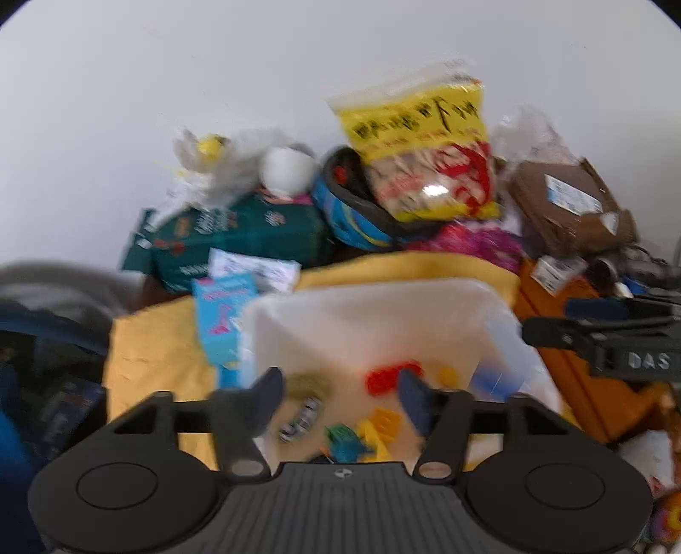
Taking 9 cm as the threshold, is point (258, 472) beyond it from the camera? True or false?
false
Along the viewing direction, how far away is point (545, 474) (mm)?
I'd estimate 51 mm.
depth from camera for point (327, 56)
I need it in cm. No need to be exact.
Roughly 41 cm.
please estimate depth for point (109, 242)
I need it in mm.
569 mm.
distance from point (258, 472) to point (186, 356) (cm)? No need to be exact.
Around 36 cm, point to point.
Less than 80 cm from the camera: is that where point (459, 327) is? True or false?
true
